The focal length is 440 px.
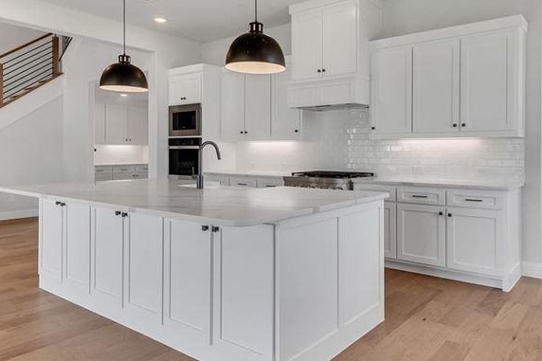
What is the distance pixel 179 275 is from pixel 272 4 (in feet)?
11.5

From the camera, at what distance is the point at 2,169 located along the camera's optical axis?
7.56m

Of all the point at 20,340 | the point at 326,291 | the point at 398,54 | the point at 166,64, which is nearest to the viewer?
the point at 326,291

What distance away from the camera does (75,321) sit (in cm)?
320

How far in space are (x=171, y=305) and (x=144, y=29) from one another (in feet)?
14.9

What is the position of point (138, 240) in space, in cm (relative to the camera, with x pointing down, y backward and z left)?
(37, -286, 82)

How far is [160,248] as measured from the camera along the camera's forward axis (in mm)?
2694

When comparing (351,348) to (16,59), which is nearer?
(351,348)

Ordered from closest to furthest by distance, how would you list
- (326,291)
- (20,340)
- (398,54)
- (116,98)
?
(326,291), (20,340), (398,54), (116,98)

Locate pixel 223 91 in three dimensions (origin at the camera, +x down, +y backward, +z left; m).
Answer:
(-1.25, -6.13, 0.65)

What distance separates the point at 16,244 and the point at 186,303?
4.05 metres

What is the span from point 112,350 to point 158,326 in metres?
0.29

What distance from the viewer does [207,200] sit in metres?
2.60

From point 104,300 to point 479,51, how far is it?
3.72 metres

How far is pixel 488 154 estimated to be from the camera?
412 cm

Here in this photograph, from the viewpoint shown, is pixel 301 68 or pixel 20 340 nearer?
pixel 20 340

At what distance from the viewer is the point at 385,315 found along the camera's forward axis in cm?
312

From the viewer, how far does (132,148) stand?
34.5ft

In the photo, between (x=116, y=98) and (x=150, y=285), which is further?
(x=116, y=98)

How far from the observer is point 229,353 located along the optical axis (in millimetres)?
2377

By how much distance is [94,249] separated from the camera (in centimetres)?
329

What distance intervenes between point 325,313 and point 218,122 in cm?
416

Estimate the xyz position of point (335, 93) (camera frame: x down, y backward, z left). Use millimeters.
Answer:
(-934, -4565, -700)
